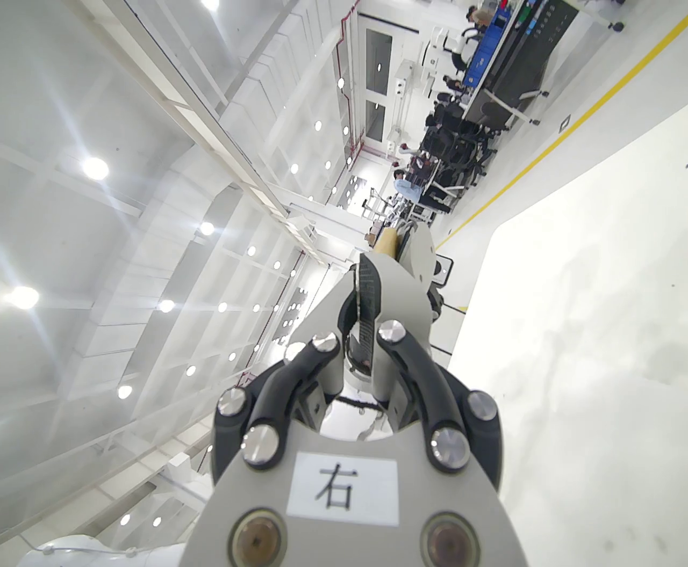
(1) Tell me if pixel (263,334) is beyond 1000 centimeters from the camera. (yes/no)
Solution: No
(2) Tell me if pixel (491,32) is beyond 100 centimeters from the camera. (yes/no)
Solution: Yes
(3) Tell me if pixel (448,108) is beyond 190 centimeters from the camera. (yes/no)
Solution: Yes
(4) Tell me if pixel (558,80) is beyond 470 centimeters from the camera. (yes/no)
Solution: No
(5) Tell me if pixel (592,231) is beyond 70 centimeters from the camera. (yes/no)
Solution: No
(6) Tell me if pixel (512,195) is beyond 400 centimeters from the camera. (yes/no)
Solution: No
